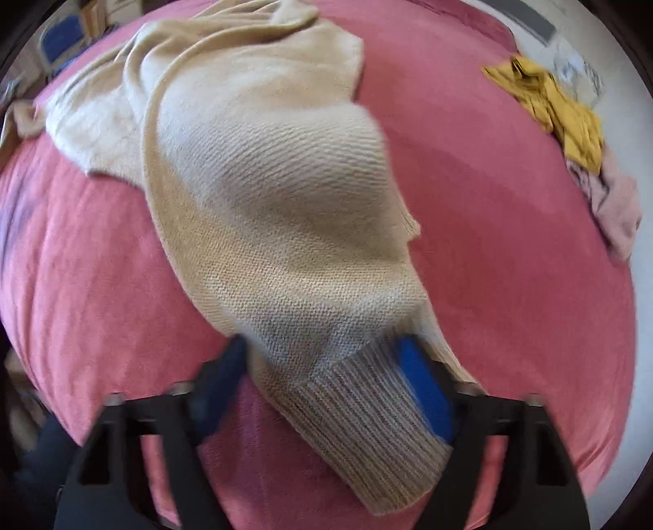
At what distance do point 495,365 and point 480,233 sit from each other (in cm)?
8.8

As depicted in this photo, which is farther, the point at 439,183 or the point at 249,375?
the point at 439,183

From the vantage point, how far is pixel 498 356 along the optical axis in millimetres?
121

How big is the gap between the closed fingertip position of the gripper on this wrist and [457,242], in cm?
10.1

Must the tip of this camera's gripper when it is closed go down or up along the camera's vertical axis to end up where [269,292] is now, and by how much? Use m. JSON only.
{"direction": "up", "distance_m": 0.027}

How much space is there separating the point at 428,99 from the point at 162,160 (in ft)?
0.78

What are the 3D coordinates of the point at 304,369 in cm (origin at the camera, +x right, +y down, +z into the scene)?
(-0.8, 4.4, 10.5)

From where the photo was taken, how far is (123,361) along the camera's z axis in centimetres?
9.4

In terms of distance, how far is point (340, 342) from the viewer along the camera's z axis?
0.11 meters

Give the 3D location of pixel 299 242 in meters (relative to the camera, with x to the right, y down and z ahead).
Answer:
(-0.010, -0.012, 0.105)

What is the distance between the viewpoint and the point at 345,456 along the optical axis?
0.09 meters

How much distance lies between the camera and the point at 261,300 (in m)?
0.10

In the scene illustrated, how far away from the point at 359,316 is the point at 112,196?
174mm

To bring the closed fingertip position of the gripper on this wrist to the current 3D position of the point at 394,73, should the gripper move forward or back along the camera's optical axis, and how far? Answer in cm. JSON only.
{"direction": "forward", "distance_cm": 6.9}

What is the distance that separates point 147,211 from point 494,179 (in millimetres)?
261

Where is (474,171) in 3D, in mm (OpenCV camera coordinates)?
(125, -82, 166)

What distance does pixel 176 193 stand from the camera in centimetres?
11.4

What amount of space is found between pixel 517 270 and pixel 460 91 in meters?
0.23

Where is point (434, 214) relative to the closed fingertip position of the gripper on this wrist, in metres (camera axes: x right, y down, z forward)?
(0.070, -0.072, 0.014)

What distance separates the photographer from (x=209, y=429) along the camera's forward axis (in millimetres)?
60

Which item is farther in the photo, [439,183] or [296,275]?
[439,183]

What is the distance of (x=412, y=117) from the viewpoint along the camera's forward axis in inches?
6.84

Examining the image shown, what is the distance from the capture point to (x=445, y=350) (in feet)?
0.37

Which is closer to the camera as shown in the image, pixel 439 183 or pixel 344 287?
pixel 344 287

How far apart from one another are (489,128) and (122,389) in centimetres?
37.7
